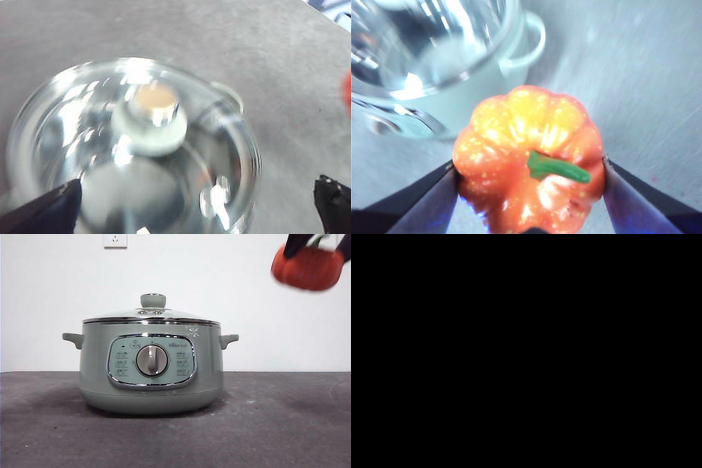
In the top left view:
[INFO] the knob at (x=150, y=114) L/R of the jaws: Left.
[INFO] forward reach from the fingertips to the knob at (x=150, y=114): 0.171 m.
